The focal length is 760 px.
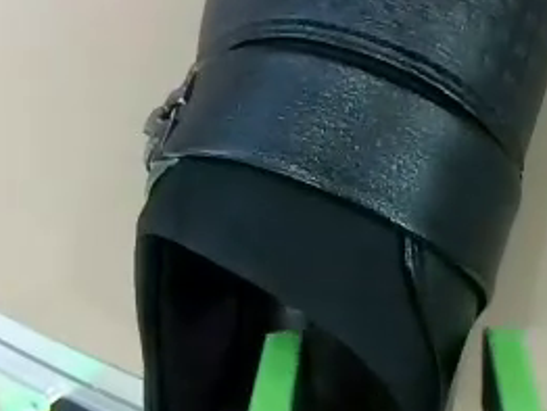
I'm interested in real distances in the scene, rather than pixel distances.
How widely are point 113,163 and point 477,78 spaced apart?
16.0cm

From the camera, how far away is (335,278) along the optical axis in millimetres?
114

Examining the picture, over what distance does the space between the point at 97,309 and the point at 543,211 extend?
0.579 ft

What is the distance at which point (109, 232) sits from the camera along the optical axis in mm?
274

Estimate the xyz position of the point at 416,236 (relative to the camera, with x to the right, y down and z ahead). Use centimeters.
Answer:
(2.3, 0.5, 11.9)

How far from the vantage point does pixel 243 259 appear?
0.12m

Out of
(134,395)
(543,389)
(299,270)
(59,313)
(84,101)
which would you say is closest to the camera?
(299,270)

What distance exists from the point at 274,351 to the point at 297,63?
50 mm

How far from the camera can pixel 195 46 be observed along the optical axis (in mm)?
230

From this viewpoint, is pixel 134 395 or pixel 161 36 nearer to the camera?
pixel 161 36

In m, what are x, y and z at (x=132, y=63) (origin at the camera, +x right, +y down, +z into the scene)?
(-0.047, -0.046, 0.243)

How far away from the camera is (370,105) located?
4.87 inches

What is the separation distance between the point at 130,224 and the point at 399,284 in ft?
0.55

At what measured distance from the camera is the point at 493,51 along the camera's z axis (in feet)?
0.43

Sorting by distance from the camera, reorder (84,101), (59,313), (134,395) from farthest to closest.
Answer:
1. (134,395)
2. (59,313)
3. (84,101)

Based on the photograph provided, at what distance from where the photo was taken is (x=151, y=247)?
135 mm

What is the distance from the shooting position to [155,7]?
23.1cm

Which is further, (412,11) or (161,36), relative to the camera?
(161,36)

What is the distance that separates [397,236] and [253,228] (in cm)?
2.3

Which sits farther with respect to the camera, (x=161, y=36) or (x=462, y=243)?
(x=161, y=36)

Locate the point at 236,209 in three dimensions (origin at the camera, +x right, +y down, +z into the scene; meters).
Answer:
(-0.006, 0.001, 0.118)

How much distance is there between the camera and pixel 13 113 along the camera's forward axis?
0.28m

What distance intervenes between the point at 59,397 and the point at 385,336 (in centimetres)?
49.9
